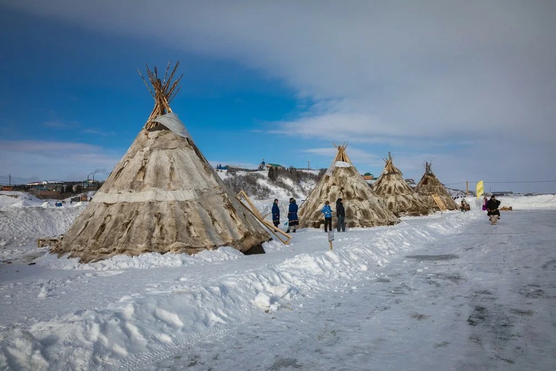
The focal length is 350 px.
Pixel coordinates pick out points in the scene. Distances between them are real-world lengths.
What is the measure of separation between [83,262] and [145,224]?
1.98 meters

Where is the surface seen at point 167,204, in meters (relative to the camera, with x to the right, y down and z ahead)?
(-3.64, 0.62, 11.52)

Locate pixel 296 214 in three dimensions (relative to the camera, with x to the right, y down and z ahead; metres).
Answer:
(0.94, 1.50, 18.20)

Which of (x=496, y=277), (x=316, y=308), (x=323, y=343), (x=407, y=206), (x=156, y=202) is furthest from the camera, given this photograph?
(x=407, y=206)

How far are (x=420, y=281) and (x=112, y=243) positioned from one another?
8.57 m

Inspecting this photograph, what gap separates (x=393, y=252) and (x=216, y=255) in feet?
18.8

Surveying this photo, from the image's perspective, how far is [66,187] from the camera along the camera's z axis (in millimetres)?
62000

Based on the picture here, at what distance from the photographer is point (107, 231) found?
10.9 metres

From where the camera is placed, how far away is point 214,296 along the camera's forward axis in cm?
569

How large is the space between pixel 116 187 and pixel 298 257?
7.20 meters

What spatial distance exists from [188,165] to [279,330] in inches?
360

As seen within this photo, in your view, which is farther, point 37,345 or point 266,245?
point 266,245

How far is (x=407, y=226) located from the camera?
19453mm

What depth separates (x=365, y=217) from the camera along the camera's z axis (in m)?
21.0

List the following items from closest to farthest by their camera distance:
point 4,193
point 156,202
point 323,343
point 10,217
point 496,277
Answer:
point 323,343, point 496,277, point 156,202, point 10,217, point 4,193

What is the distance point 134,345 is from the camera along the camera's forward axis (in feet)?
13.8

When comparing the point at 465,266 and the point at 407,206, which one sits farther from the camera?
the point at 407,206

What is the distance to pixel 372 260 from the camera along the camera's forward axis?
991cm

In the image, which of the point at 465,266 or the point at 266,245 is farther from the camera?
the point at 266,245

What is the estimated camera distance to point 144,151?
42.6 ft

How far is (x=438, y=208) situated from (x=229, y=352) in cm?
4130

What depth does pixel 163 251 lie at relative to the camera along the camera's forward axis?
10539mm

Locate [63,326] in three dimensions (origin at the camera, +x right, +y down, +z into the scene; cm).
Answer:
(-254, 166, 415)
